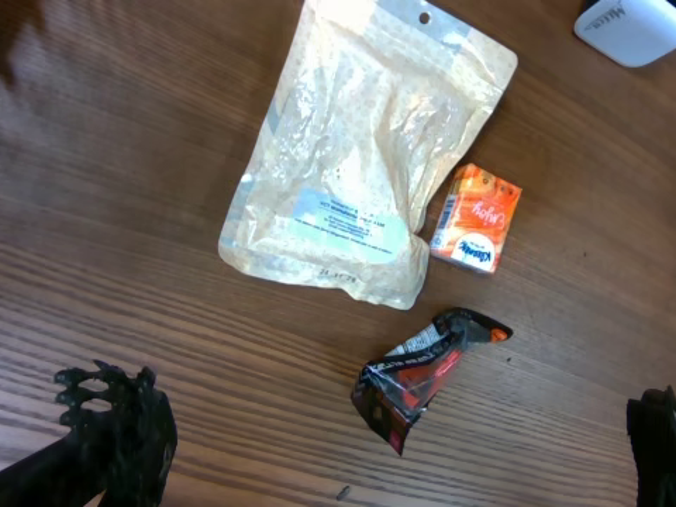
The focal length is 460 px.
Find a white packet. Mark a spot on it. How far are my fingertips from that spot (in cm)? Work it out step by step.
Where the fingertips would meet: pixel (402, 416), depth: about 9.5 cm
White packet: pixel (395, 79), depth: about 32.4 cm
Forward = object depth - fingertip depth = 32.4 - 9.5 = 22.9 cm
Right of the fingertips: about -0.8 cm
Down from the fingertips: about -15.8 cm
Total distance = sqrt(forward^2 + right^2 + down^2) = sqrt(22.9^2 + (-0.8)^2 + (-15.8)^2) = 27.8 cm
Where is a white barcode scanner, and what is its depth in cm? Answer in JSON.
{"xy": [635, 28], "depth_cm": 38.8}
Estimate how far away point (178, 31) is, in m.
0.295
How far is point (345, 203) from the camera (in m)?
0.313
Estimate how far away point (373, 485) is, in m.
0.363
